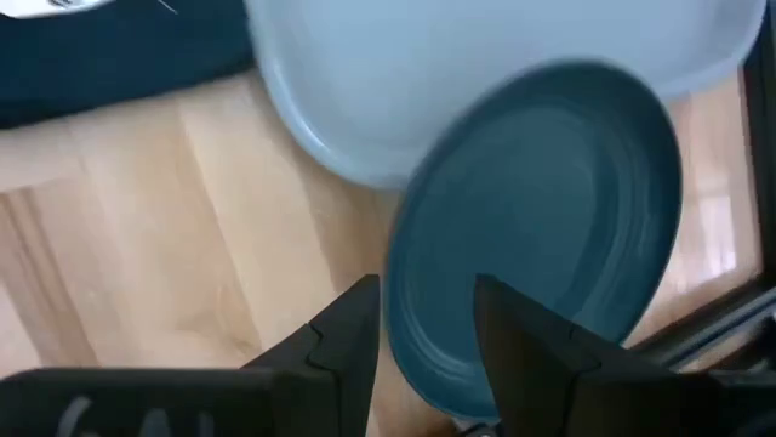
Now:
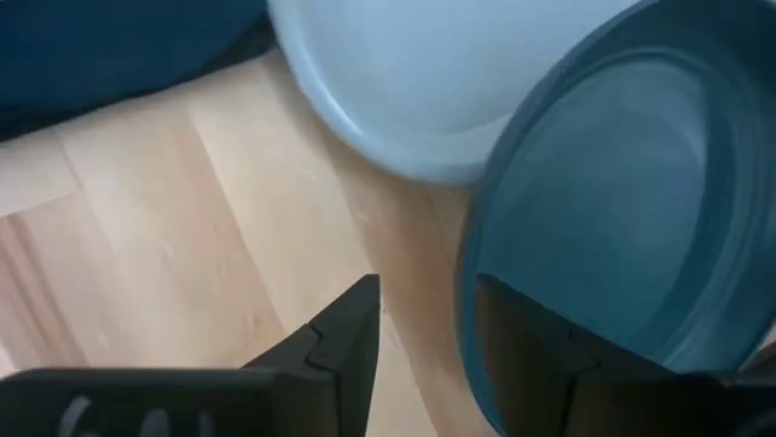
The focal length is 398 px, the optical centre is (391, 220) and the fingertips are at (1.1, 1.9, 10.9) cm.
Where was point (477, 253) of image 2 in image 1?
[406, 246]
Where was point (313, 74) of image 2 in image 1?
[286, 95]
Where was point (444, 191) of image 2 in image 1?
[386, 194]
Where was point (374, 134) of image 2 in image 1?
[331, 146]
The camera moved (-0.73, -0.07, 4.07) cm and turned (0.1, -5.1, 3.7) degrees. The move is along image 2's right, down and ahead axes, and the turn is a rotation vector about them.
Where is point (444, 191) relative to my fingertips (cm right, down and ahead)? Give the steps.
In image 1: (386, 194)
Lens distortion: small
Without the rotation = (386, 194) rotated by (-0.1, 5.1, -3.7) degrees = (420, 194)
Parallax in x = 420 − 444 = -24 px
Pixels from centre = 420 − 391 = 29 px
Depth = (focal length × move right − pixels from centre × move ahead) / parallax = (398 × (-0.73) − 29 × 4.07) / (-24) = (-290.54 − 118.03) / (-24) = -408.57 / (-24) = 17.0 cm
Right of the camera = (x − centre x) × depth / focal length = (444 − 391) × 17.0 / 398 = 2.3 cm
Down from the camera = (y − centre y) × depth / focal length = (191 − 220) × 17.0 / 398 = -1.2 cm
From the fingertips = (right, down, depth) − fingertips = (2.3, -1.2, 17.0) − (1.1, 1.9, 10.9) = (1.2, -3.1, 6.1) cm
Would closing now pinch that exact spot? no
